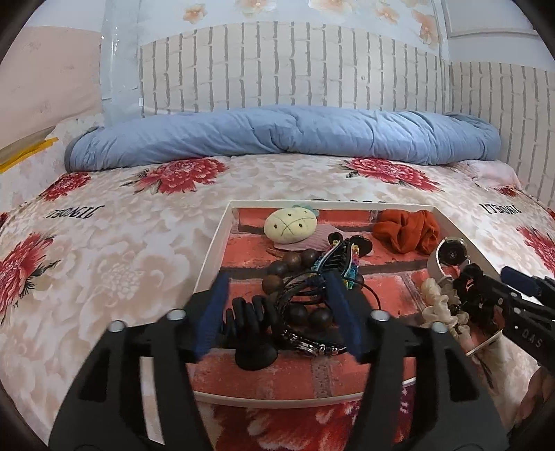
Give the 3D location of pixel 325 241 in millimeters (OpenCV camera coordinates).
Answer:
(52, 23, 228)

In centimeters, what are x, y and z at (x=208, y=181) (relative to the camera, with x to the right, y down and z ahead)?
(-15.1, -8.5, 44.8)

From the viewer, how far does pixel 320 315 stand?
0.15m

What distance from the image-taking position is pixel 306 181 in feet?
1.43

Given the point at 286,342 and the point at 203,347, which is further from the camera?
the point at 286,342

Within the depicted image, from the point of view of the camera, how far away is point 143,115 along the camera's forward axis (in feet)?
2.95

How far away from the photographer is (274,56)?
811 mm

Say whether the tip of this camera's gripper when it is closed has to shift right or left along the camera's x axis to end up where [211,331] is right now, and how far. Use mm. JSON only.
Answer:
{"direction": "left", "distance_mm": 27}

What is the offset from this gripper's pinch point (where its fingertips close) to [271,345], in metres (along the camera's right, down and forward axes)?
(-0.004, 0.056, 0.007)

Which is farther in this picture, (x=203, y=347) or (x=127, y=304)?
(x=127, y=304)

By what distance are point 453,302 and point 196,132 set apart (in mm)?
718

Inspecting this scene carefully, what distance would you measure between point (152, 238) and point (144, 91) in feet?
3.52

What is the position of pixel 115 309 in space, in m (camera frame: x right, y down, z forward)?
(-0.160, 0.088, 0.153)

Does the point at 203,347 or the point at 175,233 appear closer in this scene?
the point at 203,347

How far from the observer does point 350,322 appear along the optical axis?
74 millimetres

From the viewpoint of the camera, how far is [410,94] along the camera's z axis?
880mm

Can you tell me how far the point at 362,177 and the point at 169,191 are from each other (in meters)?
0.43

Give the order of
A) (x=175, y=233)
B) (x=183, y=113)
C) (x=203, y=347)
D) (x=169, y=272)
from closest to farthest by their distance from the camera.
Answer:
(x=203, y=347) < (x=169, y=272) < (x=175, y=233) < (x=183, y=113)

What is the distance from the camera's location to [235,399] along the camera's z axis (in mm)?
84

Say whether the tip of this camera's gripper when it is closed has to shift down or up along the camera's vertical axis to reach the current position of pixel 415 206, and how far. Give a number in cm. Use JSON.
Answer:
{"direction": "up", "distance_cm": 5.7}

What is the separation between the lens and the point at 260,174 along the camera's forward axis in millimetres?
478

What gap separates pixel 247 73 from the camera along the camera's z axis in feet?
2.79

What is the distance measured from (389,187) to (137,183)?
60.7cm

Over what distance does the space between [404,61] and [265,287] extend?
1.33 meters

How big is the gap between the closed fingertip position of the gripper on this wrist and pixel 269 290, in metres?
0.06

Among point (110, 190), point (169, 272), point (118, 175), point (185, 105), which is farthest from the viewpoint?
point (185, 105)

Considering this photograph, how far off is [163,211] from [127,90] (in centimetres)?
106.4
